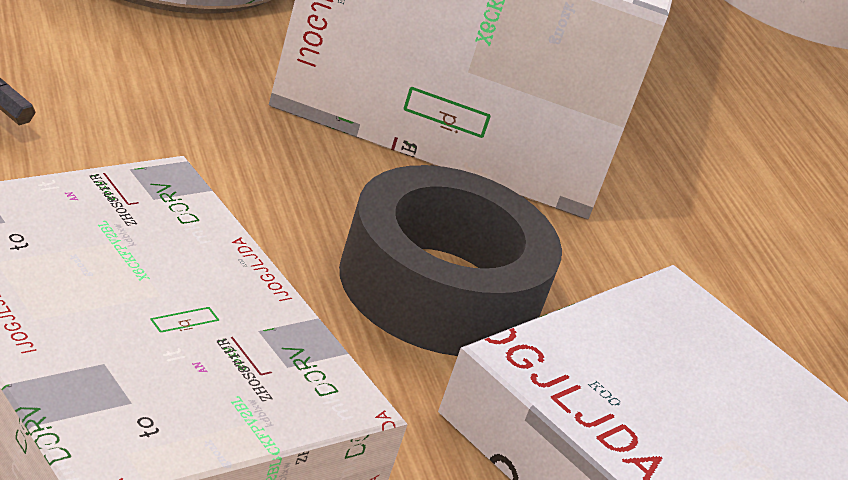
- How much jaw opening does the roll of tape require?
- 49 mm
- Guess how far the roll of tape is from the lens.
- 431 mm
